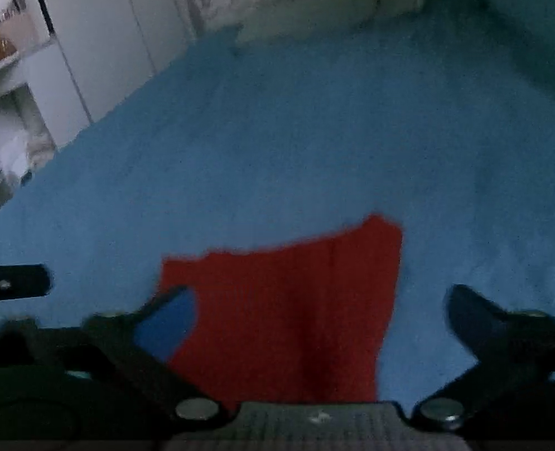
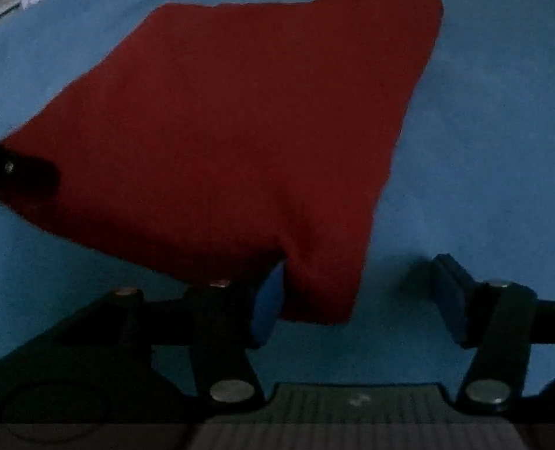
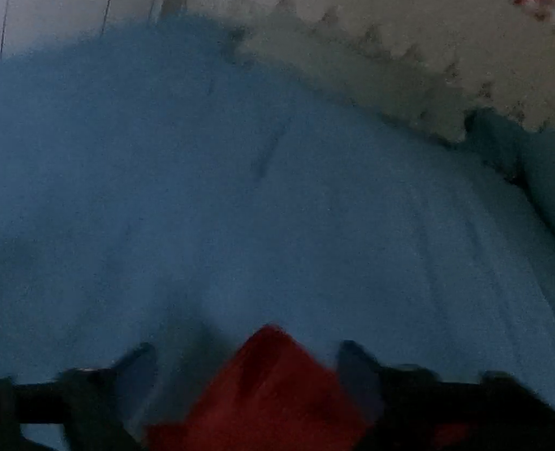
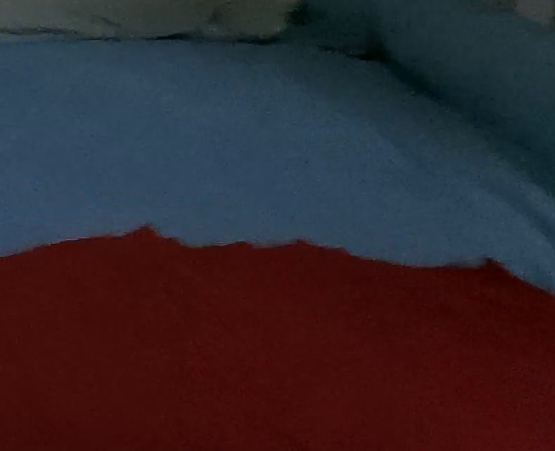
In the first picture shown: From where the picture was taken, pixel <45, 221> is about 0.722 m away.
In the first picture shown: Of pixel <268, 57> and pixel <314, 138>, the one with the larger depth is pixel <268, 57>.
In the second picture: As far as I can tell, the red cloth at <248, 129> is 0.176 m from the camera.
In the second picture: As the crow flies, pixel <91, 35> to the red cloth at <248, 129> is 0.350 m.
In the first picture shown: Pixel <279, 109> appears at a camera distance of 0.834 m.
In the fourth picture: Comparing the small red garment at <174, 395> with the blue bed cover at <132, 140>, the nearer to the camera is the small red garment.
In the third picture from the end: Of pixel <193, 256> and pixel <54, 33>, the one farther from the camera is pixel <54, 33>.
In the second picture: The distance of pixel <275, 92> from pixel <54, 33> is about 0.431 m.
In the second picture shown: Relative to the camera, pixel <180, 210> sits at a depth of 0.159 m.
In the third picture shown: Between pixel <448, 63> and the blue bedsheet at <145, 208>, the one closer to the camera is the blue bedsheet at <145, 208>.
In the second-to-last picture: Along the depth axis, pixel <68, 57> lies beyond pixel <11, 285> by 0.331 m.
